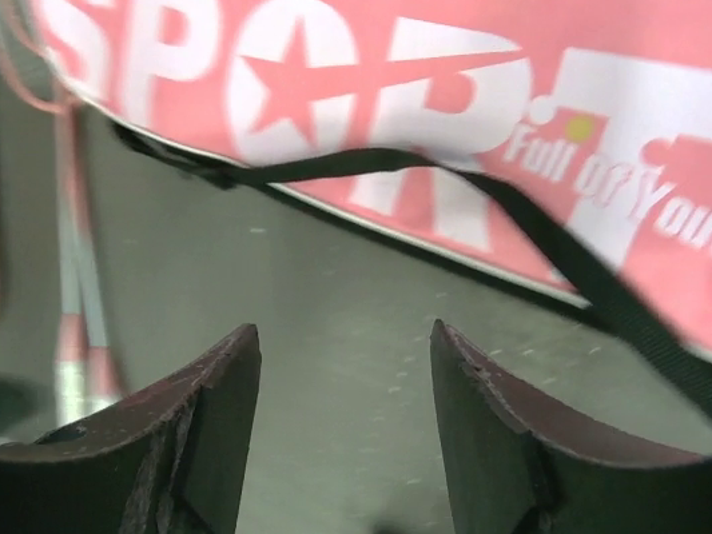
Give the depth of pixel x=267, y=202 relative to the camera. Answer in cm. Return JSON.
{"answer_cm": 35.3}
the depth at pixel x=80, y=232? Answer in cm. Return JSON.
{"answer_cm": 46.8}
What distance is pixel x=457, y=283 from the camera at? Answer in cm. Return JSON.
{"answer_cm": 29.1}
Give me the depth of pixel x=412, y=28. Answer in cm. Return JSON.
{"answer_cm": 26.7}
